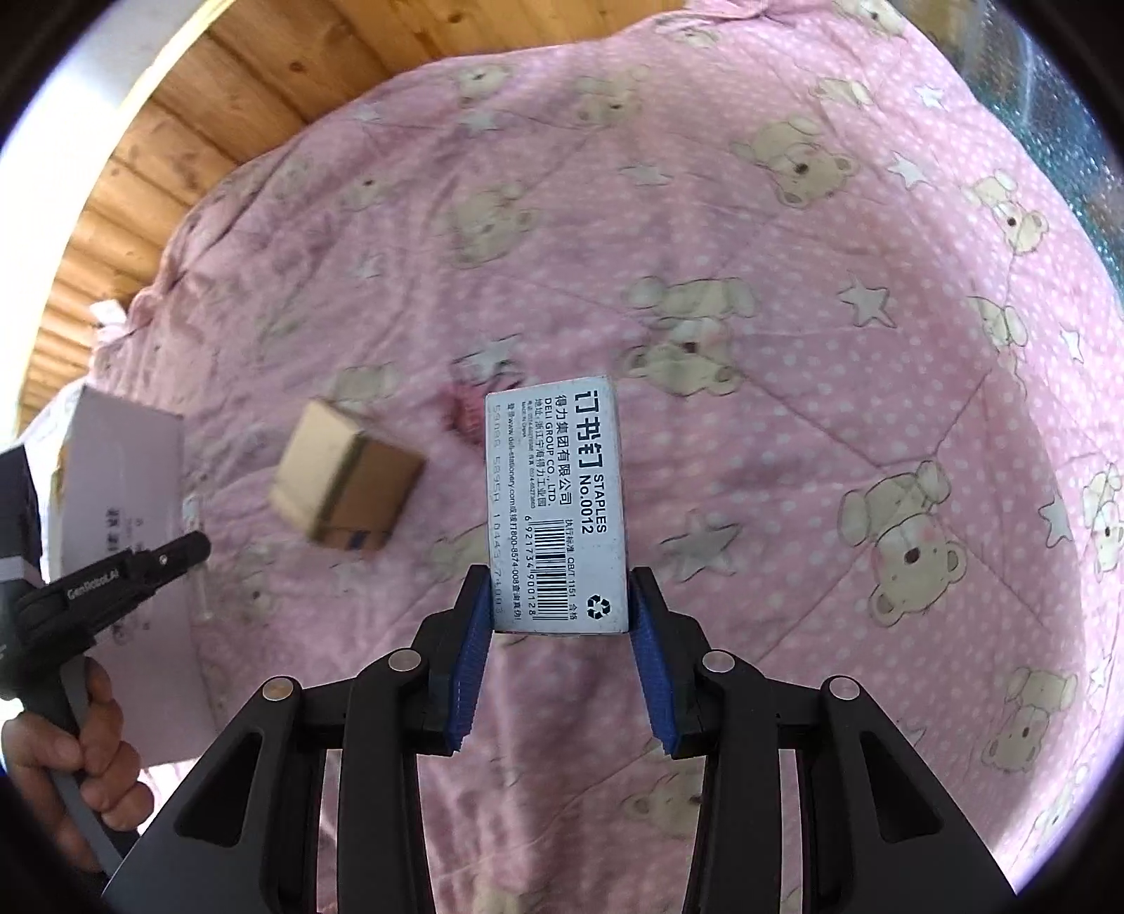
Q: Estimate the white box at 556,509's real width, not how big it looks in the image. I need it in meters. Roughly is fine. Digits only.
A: 0.04
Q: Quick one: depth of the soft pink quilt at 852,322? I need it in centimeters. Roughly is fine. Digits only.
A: 14
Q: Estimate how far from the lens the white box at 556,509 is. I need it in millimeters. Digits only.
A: 110
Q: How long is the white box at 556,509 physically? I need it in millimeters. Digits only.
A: 66
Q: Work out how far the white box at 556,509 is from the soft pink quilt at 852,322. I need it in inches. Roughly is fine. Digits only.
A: 6
